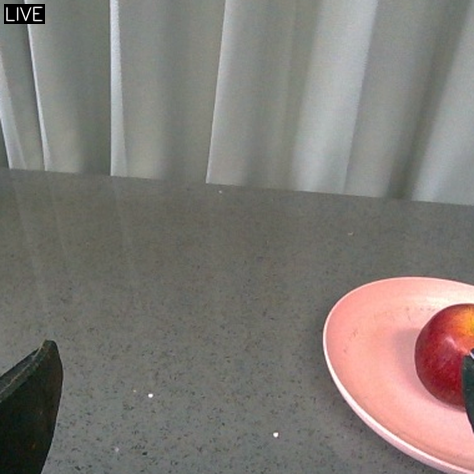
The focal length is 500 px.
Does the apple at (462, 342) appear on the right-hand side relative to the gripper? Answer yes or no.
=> Yes.
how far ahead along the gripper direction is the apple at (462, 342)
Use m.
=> 0.208 metres.
